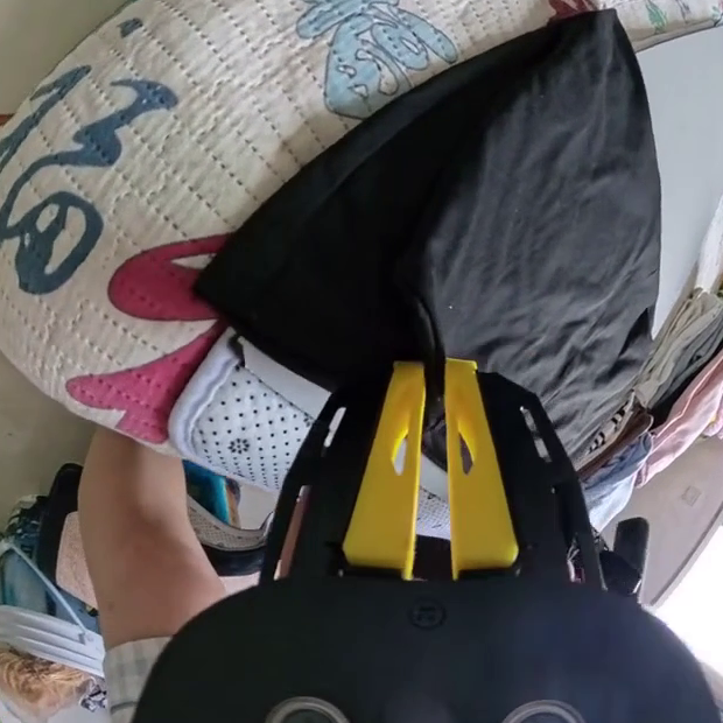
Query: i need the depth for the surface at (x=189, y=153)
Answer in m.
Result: 0.097
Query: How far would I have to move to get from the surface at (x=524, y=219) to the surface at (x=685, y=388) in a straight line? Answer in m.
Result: 0.665
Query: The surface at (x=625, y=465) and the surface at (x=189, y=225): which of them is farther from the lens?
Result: surface at (x=625, y=465)
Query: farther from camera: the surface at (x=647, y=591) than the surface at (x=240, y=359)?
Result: yep
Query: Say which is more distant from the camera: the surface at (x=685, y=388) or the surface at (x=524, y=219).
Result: surface at (x=685, y=388)
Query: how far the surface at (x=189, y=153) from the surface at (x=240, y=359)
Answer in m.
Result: 0.084
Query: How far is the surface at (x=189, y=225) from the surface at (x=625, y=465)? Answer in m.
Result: 0.700
